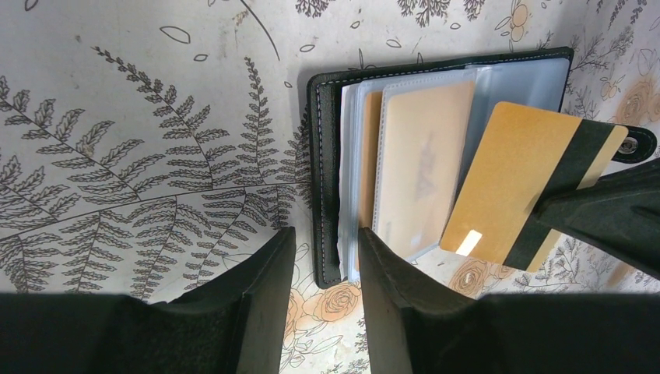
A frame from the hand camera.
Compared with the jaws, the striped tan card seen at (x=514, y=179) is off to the right.
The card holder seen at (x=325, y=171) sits 29 millimeters from the gripper's fingertips.
